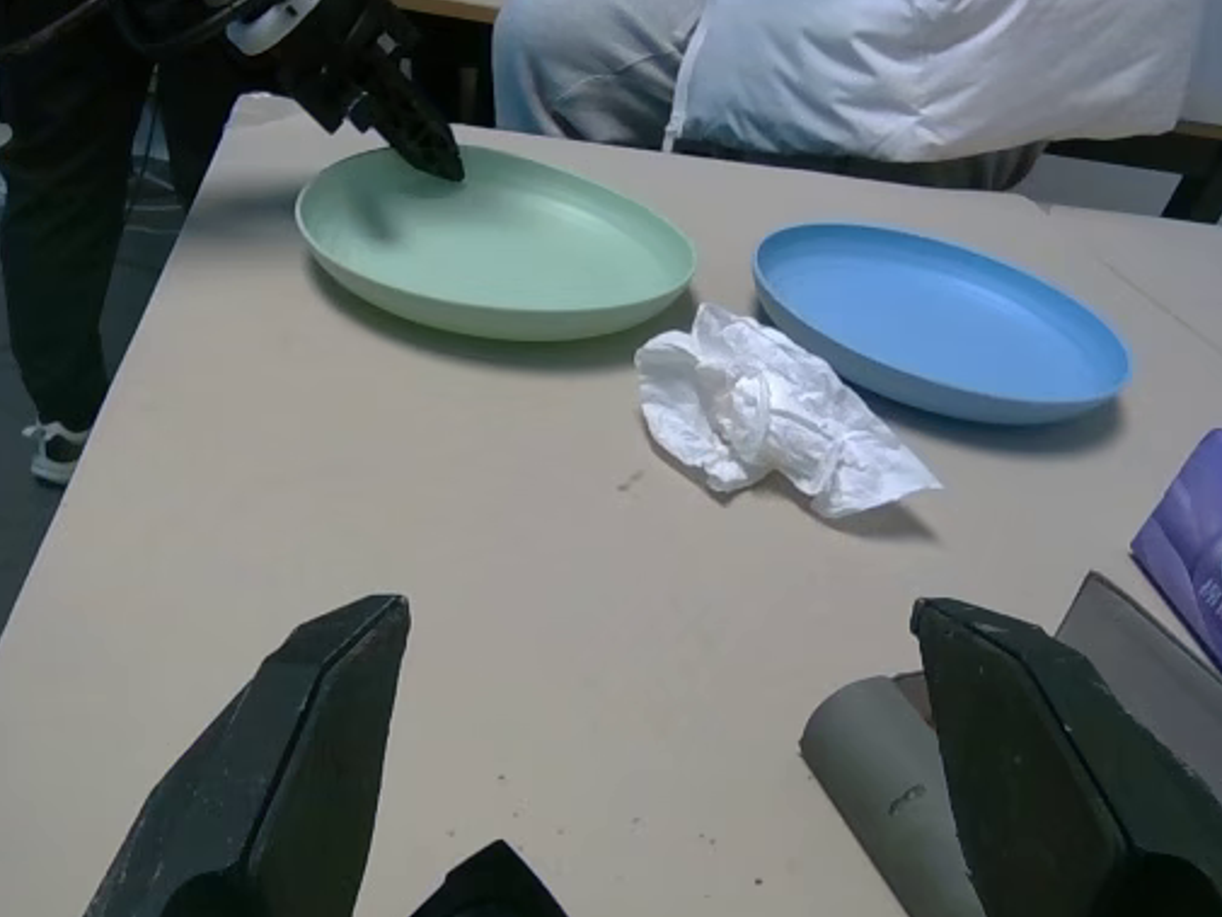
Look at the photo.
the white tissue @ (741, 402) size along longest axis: 9.5 centimeters.
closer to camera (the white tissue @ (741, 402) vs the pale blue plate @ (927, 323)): The white tissue.
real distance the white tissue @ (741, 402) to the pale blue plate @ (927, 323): 21.0 centimeters.
